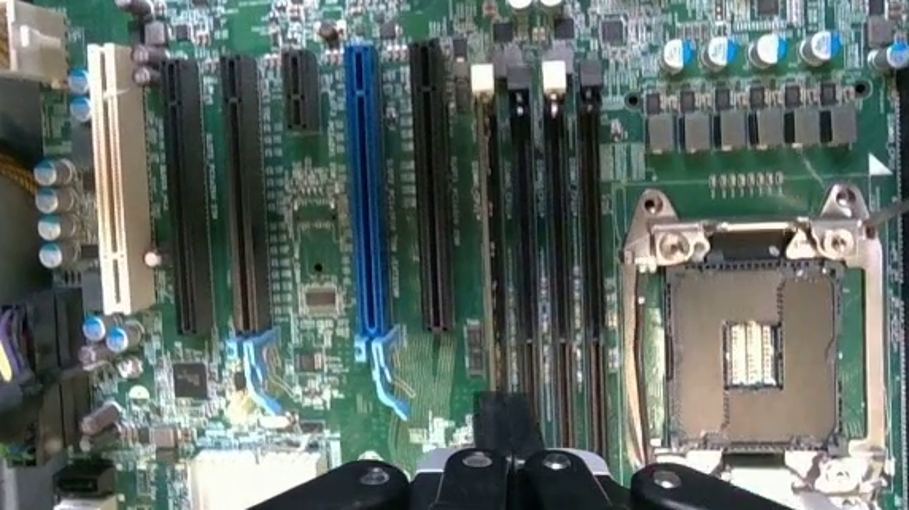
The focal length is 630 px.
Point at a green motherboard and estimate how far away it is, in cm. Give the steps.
Location: (587, 124)
Edge pixels: (148, 200), (896, 195)
Span in the image = sqrt((896 - 148)^2 + (200 - 195)^2) = 748 px
True span: about 23.8 cm
Depth = focal length * true span / span in the image = 630 * 23.8 / 748 = 20.0 cm
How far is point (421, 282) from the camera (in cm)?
19.5
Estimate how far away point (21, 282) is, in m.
0.21
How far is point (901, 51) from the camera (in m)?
0.18
